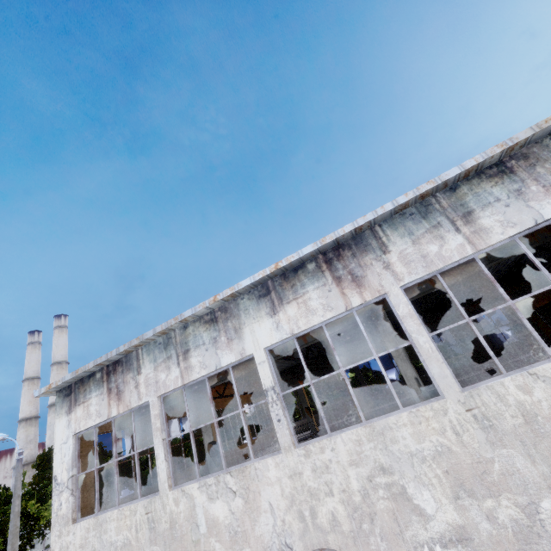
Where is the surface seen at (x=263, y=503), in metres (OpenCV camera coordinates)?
(-0.29, 5.61, 6.79)

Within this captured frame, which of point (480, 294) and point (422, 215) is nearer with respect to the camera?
point (422, 215)

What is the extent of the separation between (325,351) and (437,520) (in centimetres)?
1868

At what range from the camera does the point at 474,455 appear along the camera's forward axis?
551cm

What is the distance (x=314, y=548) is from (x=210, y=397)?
435 cm

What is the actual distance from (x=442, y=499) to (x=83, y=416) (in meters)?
11.4

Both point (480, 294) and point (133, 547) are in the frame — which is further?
point (480, 294)

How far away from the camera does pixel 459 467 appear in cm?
555

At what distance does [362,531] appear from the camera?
231 inches

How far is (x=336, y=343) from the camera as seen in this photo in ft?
75.9

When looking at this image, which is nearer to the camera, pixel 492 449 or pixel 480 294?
pixel 492 449

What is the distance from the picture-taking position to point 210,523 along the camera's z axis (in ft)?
23.5

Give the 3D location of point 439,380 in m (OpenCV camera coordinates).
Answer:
(3.64, 2.34, 6.11)

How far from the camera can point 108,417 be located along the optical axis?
9.59 m

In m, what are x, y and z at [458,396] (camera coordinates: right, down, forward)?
(3.91, 2.59, 5.89)

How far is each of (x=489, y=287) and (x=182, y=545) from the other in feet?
81.3

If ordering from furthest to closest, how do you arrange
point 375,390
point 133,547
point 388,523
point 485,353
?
point 375,390 → point 485,353 → point 133,547 → point 388,523

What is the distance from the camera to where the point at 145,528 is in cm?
783

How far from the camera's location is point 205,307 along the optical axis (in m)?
8.84

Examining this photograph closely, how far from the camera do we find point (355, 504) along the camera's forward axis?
6.05 metres

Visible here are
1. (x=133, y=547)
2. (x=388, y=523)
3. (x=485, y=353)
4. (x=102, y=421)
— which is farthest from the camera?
(x=485, y=353)

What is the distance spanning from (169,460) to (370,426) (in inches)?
242

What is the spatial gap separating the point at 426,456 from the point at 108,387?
10142 mm
